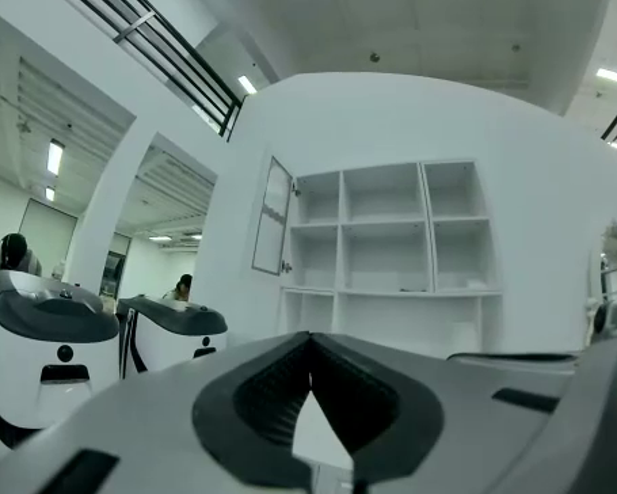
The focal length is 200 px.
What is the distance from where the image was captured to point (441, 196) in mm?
986

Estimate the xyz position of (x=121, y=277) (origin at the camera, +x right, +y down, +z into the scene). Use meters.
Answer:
(-6.029, 1.089, 5.240)

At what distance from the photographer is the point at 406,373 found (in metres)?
0.064

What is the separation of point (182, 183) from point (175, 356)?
2553mm

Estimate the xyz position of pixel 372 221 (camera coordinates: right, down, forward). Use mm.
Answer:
(293, -113, 911)

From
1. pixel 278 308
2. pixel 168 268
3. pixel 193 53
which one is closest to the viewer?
pixel 278 308

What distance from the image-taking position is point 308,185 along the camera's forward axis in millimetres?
1214

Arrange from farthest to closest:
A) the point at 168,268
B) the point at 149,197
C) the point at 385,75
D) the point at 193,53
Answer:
the point at 168,268 > the point at 149,197 > the point at 193,53 > the point at 385,75

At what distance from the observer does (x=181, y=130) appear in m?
1.536

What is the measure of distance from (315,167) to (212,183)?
1359mm

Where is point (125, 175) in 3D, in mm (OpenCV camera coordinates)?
(-1363, -508, 1160)

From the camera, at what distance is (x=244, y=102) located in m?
2.335

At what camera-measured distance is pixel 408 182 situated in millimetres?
1056

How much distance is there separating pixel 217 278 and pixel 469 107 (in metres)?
2.326

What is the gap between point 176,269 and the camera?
588.9 centimetres

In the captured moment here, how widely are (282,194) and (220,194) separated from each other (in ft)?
3.866

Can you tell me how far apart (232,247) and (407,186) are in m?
1.348

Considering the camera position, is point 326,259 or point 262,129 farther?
point 262,129

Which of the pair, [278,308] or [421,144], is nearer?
[278,308]

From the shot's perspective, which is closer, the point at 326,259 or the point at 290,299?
the point at 290,299

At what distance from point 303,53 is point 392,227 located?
14.521ft

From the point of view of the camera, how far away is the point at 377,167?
0.977 meters

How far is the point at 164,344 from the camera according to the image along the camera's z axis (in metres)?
0.799
